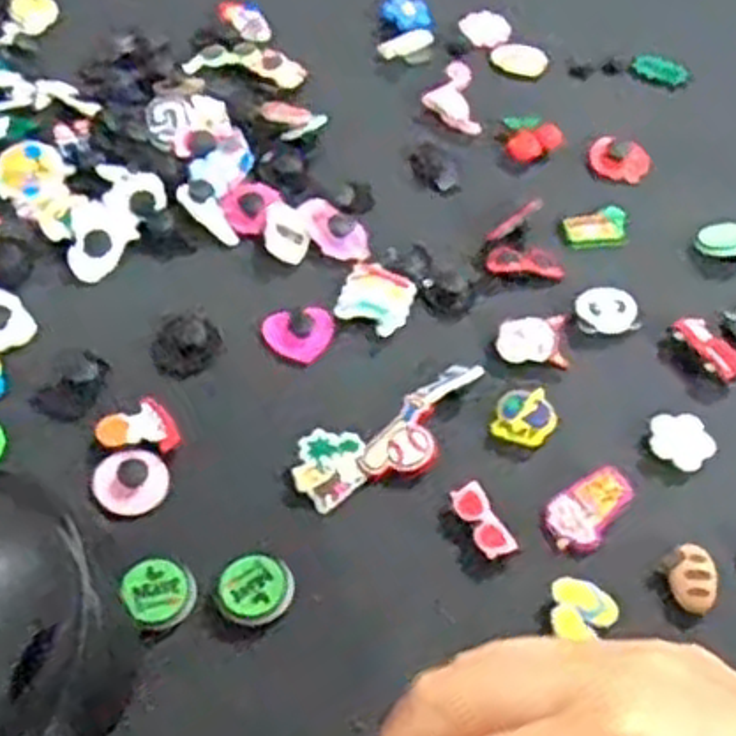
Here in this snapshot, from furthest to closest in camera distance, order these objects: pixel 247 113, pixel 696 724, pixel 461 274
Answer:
pixel 247 113 → pixel 461 274 → pixel 696 724

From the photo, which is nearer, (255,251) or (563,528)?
(563,528)

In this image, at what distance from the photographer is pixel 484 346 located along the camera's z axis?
442 millimetres

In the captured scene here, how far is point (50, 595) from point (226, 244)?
198 mm

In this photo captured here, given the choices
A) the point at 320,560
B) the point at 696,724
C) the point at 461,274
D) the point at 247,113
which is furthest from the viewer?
the point at 247,113

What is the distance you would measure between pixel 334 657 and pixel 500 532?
0.073 metres

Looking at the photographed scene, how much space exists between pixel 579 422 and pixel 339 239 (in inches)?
5.13

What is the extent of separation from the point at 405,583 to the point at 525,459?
0.220ft

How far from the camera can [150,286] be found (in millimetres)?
460

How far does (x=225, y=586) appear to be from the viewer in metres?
0.380

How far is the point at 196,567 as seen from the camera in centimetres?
39.1

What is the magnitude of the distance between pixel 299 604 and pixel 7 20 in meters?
0.342

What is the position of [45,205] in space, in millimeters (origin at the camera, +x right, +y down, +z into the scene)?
(-141, -71, 482)

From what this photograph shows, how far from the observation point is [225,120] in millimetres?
508

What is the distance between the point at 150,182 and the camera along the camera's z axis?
1.561 ft

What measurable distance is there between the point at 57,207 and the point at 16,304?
54 mm

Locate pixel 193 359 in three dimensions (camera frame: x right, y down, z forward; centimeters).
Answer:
(-7.0, -0.4, 44.1)

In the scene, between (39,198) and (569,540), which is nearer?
(569,540)

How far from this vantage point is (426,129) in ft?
1.699

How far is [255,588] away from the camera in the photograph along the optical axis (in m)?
0.380

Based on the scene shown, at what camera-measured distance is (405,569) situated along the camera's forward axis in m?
0.392

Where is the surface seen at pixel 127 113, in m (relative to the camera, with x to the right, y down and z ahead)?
(-0.111, -0.118, 0.512)

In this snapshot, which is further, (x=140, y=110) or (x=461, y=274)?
(x=140, y=110)
